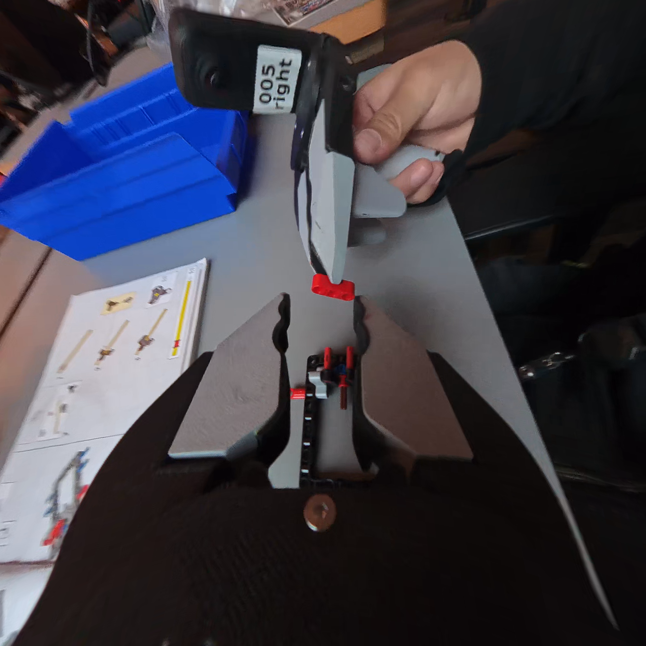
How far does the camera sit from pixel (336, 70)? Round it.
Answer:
Maybe 14 centimeters.
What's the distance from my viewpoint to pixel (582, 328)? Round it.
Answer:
20 centimeters from the camera.
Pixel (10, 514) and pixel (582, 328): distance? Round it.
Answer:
Close to 48 centimeters.
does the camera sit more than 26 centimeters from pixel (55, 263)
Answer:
yes
